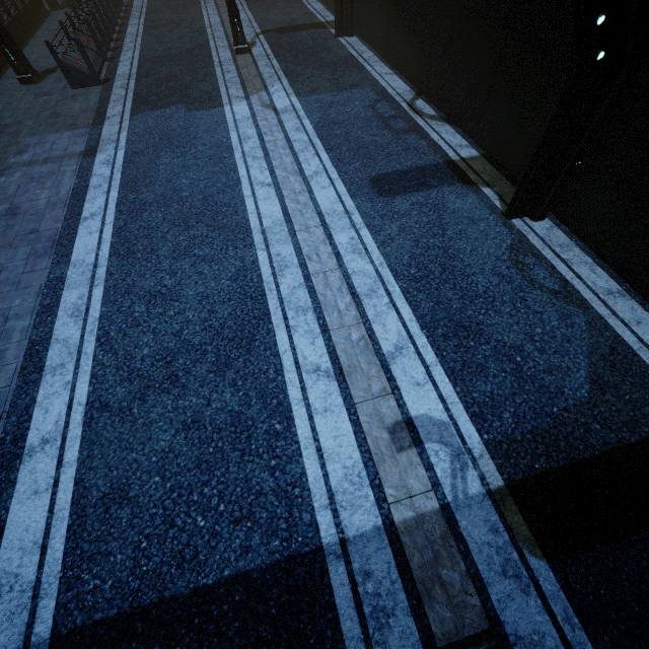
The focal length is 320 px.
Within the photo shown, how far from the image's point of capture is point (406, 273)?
579cm

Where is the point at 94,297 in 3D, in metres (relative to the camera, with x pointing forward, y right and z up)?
(5.73, -4.06, 0.47)

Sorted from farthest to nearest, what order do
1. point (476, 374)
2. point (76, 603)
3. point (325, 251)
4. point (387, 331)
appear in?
1. point (325, 251)
2. point (387, 331)
3. point (476, 374)
4. point (76, 603)

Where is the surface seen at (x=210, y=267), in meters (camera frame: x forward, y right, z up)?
(6.05, -2.13, 1.07)

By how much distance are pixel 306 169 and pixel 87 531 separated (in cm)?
771

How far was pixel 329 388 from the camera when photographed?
4.61 meters

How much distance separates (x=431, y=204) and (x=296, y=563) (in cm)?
664

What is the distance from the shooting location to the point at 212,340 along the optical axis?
5137mm

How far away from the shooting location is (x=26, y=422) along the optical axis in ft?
14.7

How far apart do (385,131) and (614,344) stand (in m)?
7.21

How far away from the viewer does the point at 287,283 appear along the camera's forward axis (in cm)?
575

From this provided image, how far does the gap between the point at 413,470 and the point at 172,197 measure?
732 cm

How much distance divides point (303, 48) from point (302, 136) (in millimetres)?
6908

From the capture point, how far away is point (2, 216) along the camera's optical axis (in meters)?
7.18

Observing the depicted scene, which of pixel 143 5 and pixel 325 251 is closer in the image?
pixel 325 251

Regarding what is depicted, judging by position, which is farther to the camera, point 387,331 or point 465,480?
point 387,331

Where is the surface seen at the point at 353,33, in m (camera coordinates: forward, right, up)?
(13.05, 1.16, 11.69)

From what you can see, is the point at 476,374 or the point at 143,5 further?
the point at 143,5

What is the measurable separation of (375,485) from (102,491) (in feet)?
10.9

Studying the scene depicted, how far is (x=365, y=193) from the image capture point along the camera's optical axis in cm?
717

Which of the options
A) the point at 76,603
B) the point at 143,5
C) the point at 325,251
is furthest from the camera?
the point at 143,5

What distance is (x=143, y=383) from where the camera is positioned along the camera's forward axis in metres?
4.75

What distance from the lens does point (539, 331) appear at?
16.4 ft
